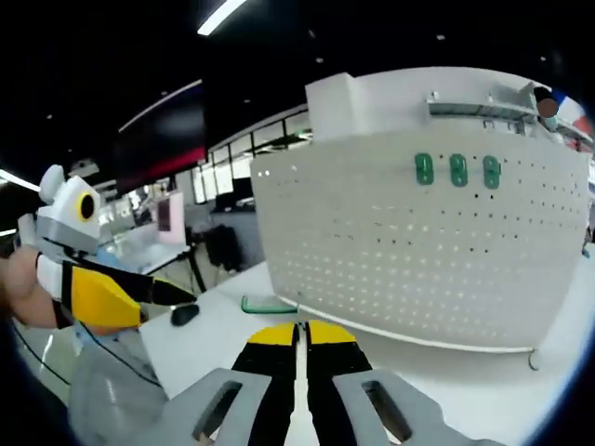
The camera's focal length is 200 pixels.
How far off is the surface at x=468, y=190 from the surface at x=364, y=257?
The distance from the surface at x=364, y=257 to the surface at x=468, y=190 is 0.205m.

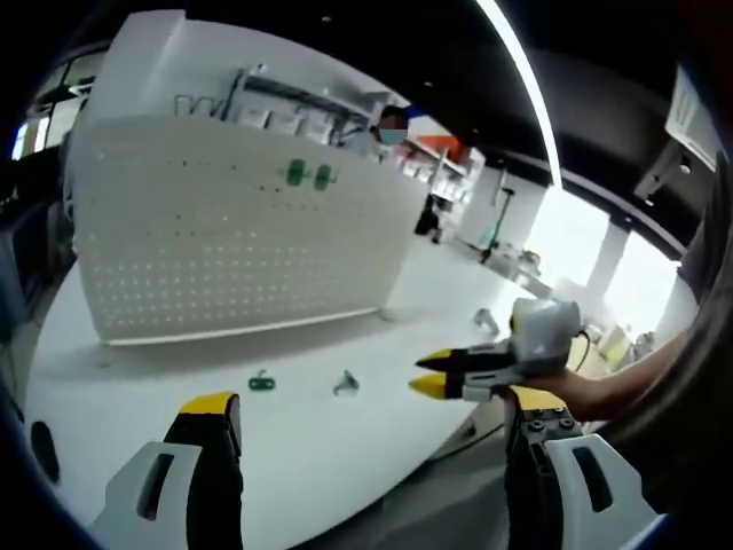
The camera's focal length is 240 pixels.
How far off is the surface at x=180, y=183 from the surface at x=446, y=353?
The distance from the surface at x=446, y=353 to the surface at x=180, y=183 is 0.428m.

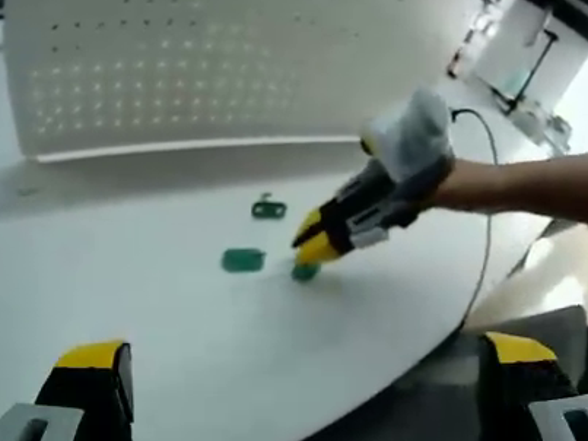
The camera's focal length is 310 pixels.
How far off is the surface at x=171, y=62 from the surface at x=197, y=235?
The distance from the surface at x=197, y=235 to the surface at x=171, y=62 is 0.202m.

